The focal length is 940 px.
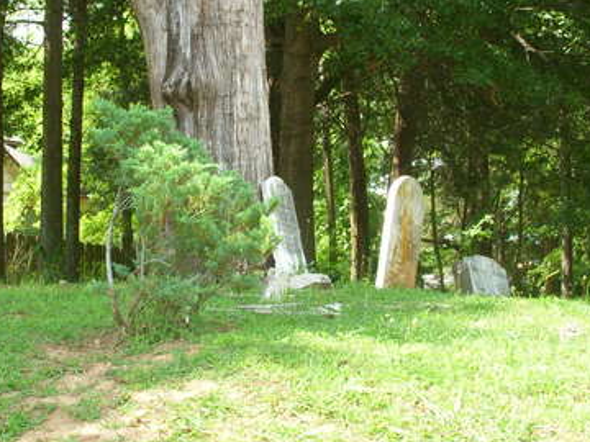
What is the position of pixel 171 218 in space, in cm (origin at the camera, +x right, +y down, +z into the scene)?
(-87, -2, 656)

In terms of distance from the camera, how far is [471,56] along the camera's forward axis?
15031 millimetres

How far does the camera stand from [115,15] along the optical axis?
18.0 metres

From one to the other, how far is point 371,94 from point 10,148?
887 inches

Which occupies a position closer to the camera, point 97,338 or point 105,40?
point 97,338

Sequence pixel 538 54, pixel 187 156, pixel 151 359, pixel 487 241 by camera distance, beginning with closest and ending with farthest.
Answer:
pixel 151 359, pixel 187 156, pixel 538 54, pixel 487 241

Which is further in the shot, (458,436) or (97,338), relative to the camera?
(97,338)

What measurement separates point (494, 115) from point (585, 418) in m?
15.0

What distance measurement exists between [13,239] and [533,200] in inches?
579

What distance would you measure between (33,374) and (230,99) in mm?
5176

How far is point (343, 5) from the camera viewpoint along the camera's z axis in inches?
529

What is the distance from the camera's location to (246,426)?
16.1 feet

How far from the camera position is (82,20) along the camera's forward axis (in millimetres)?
18708

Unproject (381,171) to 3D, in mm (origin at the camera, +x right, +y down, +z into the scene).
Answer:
(2764, -1618, 30483)

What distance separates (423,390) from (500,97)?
1327 cm

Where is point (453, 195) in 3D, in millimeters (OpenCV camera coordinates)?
(3958, -645, 23873)

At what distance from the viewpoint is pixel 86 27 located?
1886 cm

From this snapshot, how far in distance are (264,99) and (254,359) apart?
5.40 meters

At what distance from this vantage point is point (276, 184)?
9.91 m

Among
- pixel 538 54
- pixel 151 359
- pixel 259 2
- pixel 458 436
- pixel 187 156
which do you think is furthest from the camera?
pixel 538 54

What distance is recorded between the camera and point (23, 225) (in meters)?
33.3

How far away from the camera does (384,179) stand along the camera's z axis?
100ft

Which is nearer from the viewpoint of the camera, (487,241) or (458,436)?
(458,436)
